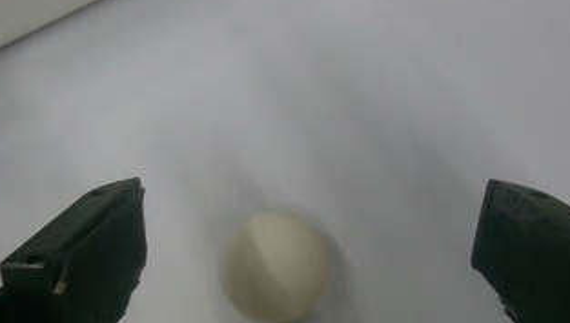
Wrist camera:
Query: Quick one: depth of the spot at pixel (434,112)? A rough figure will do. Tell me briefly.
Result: I'd say 190 mm.
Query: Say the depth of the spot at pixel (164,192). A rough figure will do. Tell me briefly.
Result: About 174 mm from the camera.
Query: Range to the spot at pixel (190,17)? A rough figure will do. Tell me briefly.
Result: Roughly 207 mm.
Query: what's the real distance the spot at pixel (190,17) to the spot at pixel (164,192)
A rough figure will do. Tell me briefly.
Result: Looks like 95 mm.
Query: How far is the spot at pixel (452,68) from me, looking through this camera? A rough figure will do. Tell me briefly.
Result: 198 mm or so.
